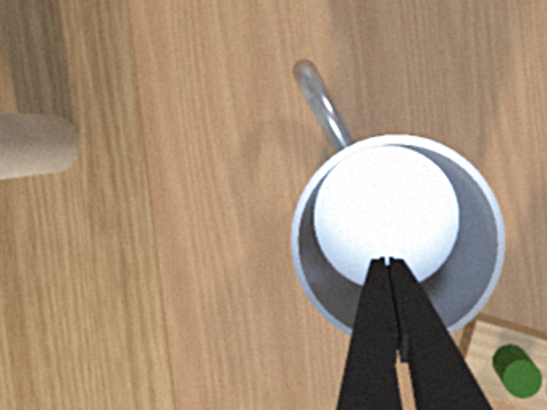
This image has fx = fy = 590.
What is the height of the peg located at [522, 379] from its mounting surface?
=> Approx. 19mm.
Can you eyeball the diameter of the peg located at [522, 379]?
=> Approx. 16mm.
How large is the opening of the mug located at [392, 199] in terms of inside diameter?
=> Approx. 73mm.
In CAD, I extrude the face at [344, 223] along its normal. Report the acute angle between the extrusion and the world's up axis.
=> Approx. 0 degrees.
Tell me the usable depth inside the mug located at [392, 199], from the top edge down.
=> Approx. 62mm.
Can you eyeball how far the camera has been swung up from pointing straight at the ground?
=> Approx. 10 degrees.
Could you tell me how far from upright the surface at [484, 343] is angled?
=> Approx. 90 degrees.
